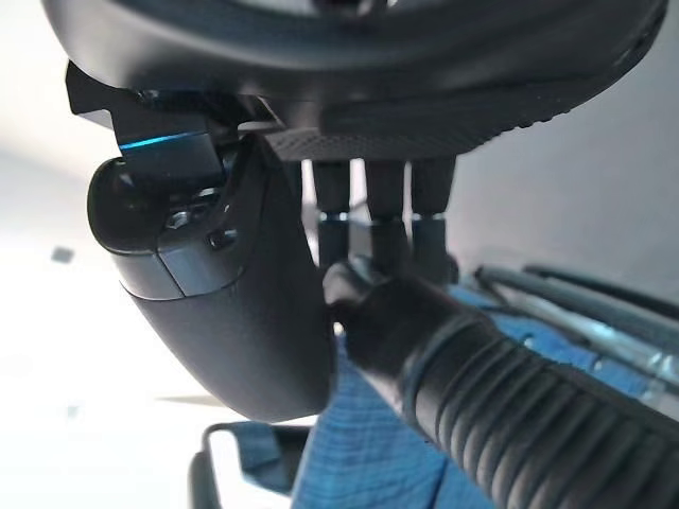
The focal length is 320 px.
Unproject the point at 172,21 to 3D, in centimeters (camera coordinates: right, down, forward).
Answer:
(-2.2, -3.3, 4.3)

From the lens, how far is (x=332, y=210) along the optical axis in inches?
5.87

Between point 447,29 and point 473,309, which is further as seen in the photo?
point 473,309

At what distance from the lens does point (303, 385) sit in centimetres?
9.2

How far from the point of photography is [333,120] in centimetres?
6.6

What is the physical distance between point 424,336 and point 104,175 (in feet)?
0.264

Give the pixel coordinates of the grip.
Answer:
(488,371)

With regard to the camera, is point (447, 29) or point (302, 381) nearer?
point (447, 29)

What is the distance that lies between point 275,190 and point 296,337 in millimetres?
37

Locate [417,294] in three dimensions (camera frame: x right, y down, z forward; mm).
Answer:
(22, 8, 88)

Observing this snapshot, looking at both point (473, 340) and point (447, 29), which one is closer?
point (447, 29)

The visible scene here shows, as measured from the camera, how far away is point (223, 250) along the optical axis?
0.201 ft

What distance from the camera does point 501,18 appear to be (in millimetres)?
45

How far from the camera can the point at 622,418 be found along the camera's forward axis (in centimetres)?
5.2

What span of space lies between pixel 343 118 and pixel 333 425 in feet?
0.546

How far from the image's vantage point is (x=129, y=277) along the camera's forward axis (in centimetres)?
6.4

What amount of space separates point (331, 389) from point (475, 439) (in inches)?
1.91

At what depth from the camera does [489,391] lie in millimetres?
64
